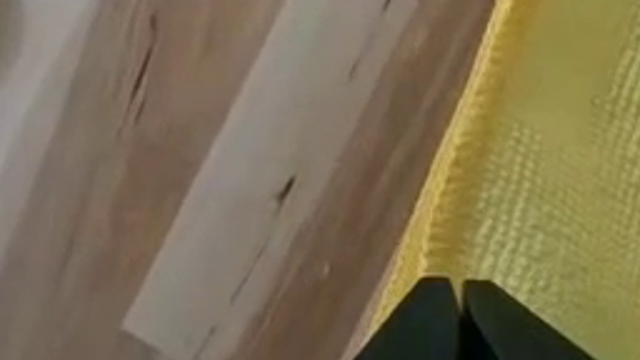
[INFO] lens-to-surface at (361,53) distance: 16.3 cm
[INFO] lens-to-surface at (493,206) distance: 13.3 cm
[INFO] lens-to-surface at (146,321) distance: 17.0 cm
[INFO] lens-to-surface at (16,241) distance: 18.1 cm
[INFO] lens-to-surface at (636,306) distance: 12.8 cm
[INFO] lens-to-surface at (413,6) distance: 16.1 cm
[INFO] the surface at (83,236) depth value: 17.7 cm
